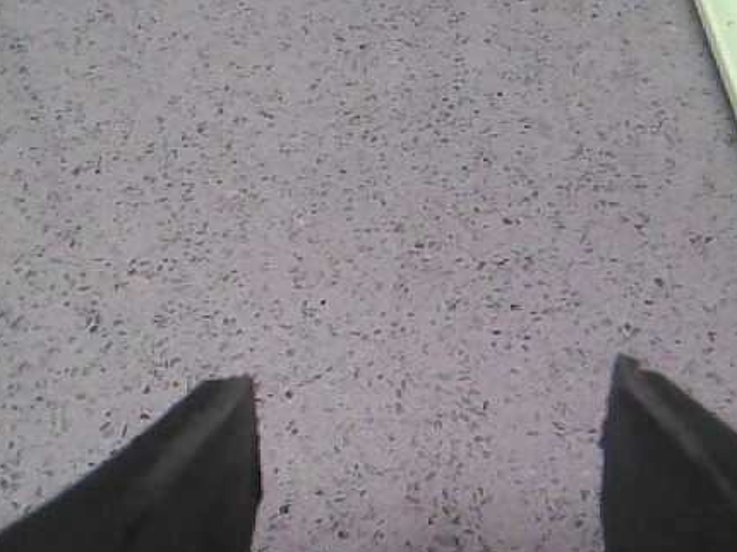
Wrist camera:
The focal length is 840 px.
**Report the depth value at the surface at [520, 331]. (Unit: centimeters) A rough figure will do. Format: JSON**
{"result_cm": 26}

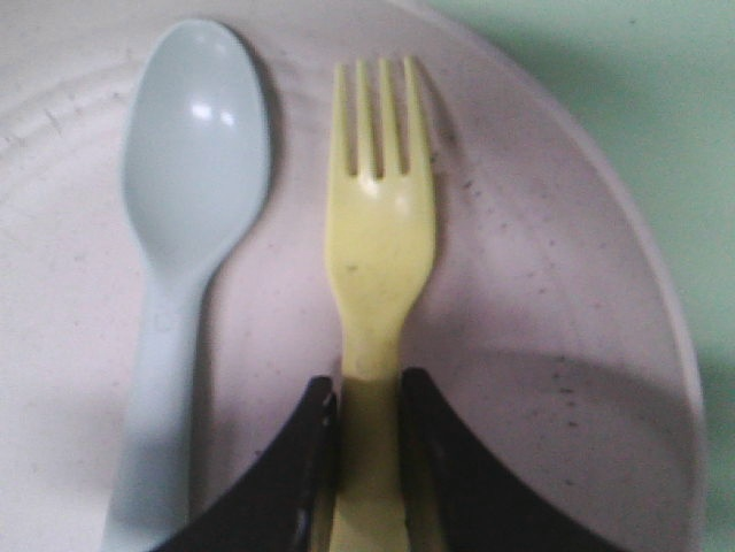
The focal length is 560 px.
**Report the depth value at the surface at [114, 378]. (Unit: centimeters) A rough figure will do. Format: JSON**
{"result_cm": 13}

